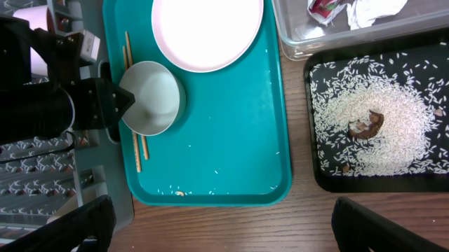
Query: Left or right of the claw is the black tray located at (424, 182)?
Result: From what I can see, right.
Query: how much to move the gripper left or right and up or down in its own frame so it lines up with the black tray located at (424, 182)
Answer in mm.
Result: To line the gripper up with the black tray located at (424, 182) in its own frame, it should move 262 millimetres right and 119 millimetres down.
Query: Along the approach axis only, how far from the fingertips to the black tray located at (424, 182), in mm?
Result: The black tray located at (424, 182) is 166 millimetres ahead.
